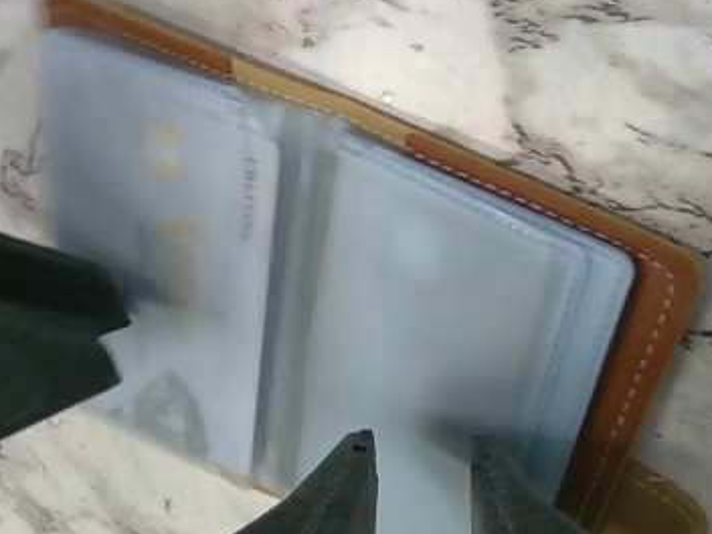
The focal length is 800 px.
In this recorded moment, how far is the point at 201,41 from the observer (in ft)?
0.590

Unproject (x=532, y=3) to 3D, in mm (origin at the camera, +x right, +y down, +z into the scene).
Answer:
(28, -42, 128)

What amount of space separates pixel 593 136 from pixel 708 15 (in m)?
0.025

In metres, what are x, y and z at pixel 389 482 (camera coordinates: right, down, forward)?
(0.007, 0.045, 0.163)

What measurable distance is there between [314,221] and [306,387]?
0.124 feet

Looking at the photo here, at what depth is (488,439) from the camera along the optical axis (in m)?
0.136

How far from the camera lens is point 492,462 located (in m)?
0.123

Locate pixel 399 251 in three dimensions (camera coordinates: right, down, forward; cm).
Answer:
(0.8, -0.3, 14.7)

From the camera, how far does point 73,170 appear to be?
0.656 ft

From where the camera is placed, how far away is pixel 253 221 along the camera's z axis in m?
0.168

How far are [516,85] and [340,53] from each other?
0.126ft

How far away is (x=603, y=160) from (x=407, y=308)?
45mm

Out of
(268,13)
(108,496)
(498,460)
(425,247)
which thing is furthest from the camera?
(108,496)

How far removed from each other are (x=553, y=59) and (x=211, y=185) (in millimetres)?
77

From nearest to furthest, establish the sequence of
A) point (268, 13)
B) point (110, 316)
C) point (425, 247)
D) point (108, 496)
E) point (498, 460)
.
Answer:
point (498, 460) → point (425, 247) → point (268, 13) → point (110, 316) → point (108, 496)

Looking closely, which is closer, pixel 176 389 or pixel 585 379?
pixel 585 379

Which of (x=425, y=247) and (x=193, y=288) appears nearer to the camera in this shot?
(x=425, y=247)

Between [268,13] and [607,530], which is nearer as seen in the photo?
[607,530]

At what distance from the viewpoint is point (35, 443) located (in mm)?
293

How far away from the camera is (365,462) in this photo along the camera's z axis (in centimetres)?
13.3

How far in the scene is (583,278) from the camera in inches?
4.98

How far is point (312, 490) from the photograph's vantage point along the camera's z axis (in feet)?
0.370

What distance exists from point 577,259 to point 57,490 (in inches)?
9.20
